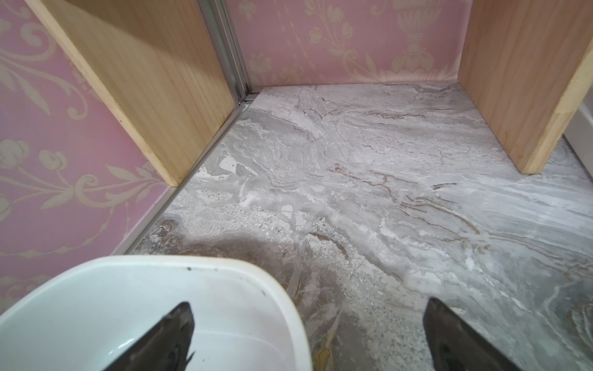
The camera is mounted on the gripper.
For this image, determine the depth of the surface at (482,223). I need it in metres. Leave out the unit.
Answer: 0.181
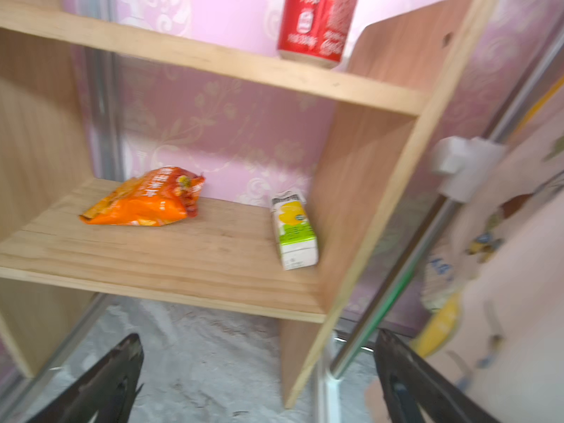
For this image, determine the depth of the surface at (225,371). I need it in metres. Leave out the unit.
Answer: 0.393
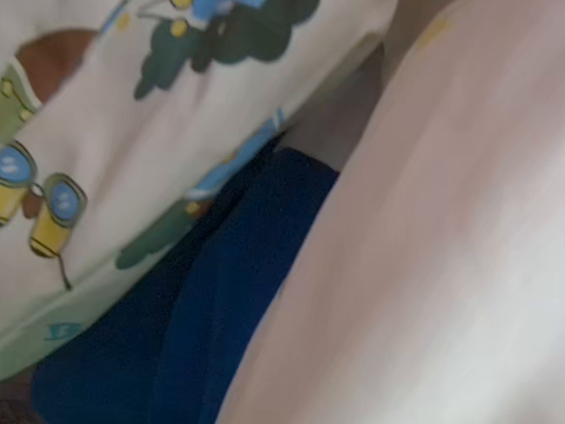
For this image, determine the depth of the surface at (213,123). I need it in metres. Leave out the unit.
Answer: 0.176
